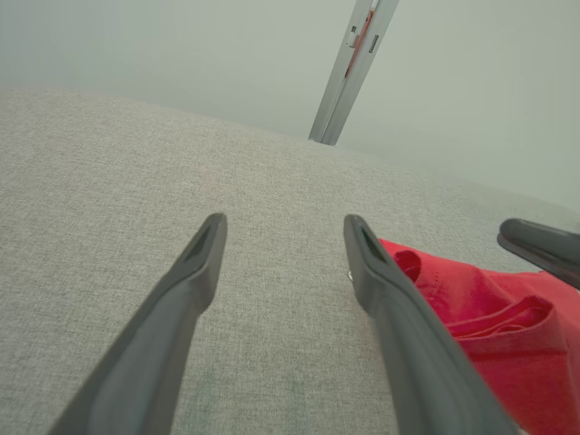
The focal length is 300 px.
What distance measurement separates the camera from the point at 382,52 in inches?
24.51

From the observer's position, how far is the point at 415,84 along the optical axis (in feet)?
2.200

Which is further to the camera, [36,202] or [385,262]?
[36,202]

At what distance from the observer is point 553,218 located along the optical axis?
1.568ft

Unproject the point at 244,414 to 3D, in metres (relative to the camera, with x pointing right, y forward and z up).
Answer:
(-0.023, 0.151, -0.102)

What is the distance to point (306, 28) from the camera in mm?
584

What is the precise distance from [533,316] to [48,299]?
0.273 m

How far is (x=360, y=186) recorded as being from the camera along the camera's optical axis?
35.0cm

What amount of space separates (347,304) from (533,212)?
0.427 meters

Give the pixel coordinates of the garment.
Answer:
(524, 338)

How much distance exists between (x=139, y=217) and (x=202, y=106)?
53.3 cm

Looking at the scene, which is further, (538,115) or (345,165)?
(538,115)

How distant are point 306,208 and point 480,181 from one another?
0.783 metres

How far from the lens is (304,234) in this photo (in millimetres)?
255

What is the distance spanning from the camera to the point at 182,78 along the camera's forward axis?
629 millimetres

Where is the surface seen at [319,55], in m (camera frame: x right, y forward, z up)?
(0.064, 0.619, 0.352)

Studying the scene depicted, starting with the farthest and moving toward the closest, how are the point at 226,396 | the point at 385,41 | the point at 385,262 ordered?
the point at 385,41
the point at 226,396
the point at 385,262

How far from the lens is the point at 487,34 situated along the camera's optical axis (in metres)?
0.609
